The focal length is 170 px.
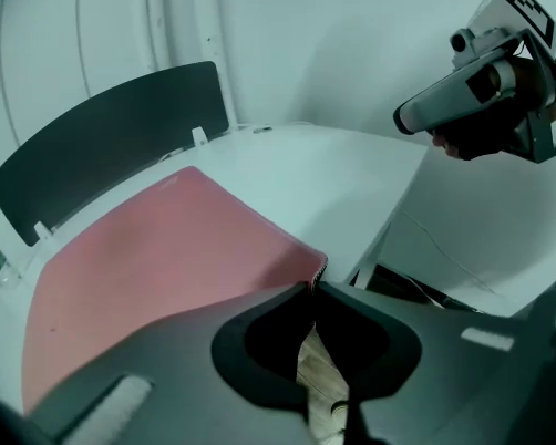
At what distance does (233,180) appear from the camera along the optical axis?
0.273m

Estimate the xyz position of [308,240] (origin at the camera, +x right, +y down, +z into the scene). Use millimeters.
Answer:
(28, 18, 157)

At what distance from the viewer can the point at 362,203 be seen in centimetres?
17.9

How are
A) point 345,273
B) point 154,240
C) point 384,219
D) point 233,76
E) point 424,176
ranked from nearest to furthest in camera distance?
point 345,273
point 384,219
point 154,240
point 424,176
point 233,76

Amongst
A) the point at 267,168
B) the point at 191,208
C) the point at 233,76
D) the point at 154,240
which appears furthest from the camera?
the point at 233,76

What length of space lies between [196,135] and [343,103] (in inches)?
18.84

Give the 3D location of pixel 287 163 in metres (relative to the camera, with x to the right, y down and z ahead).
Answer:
(0.015, -0.107, 0.289)

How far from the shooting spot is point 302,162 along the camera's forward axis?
0.933 feet

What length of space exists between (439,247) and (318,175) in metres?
0.571

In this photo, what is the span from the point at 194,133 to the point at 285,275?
54.1 cm

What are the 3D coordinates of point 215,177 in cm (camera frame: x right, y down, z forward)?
(-11.6, -8.0, 29.6)

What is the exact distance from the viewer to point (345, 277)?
123mm

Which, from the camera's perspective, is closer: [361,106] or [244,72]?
[361,106]

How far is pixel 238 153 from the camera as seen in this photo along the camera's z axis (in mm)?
375

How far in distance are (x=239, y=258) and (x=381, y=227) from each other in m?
0.141

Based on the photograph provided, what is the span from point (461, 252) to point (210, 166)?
31.86 inches

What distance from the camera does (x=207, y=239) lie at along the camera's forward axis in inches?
7.12

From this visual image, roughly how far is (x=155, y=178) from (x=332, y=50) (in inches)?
23.59

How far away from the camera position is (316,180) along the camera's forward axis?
230 mm

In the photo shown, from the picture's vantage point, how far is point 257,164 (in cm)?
30.8

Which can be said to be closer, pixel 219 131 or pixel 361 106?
pixel 361 106

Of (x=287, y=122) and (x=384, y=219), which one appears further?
(x=287, y=122)

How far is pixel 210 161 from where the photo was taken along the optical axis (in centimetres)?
37.1
